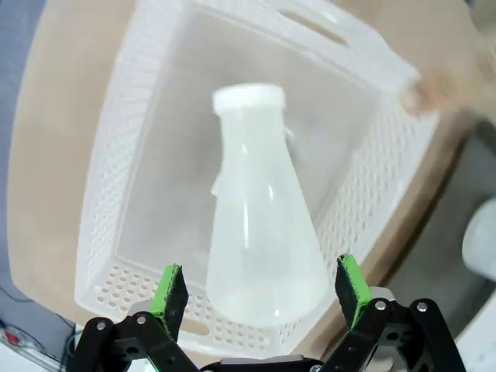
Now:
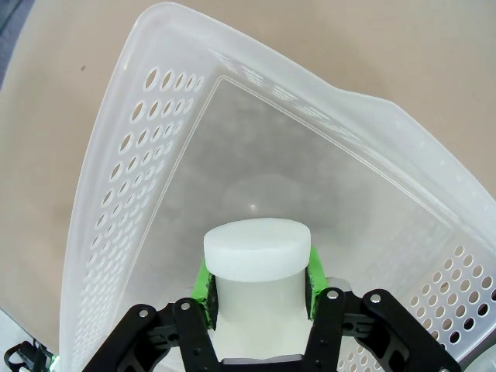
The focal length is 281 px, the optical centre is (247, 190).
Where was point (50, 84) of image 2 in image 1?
[71, 54]
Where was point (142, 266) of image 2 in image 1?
[159, 172]
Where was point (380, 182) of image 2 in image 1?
[312, 61]
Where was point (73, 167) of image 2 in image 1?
[96, 107]
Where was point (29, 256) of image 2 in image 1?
[57, 210]
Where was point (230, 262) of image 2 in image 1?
[225, 105]
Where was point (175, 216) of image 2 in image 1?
[180, 118]
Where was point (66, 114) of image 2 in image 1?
[87, 70]
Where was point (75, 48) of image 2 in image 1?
[89, 25]
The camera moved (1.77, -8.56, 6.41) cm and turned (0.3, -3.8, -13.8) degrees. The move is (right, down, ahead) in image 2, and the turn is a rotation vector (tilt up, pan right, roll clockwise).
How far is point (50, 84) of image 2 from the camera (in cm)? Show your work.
In image 1: (71, 54)
Lens distortion: too large to triangulate
Estimated depth ≈ 14.3 cm
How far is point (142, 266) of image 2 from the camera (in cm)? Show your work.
In image 1: (159, 172)
Lens distortion: too large to triangulate
Estimated depth ≈ 18.5 cm
